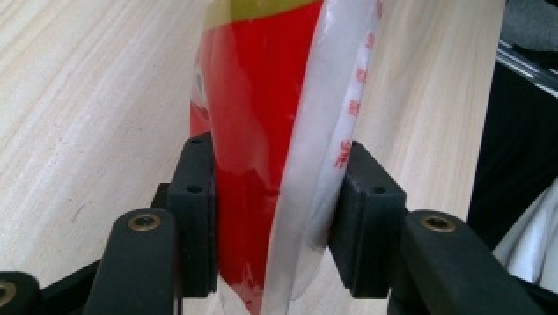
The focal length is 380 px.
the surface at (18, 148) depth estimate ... 164 mm
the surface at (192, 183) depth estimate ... 85 mm
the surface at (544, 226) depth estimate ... 284 mm
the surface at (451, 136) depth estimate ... 240 mm
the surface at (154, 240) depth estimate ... 70 mm
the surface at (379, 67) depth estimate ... 245 mm
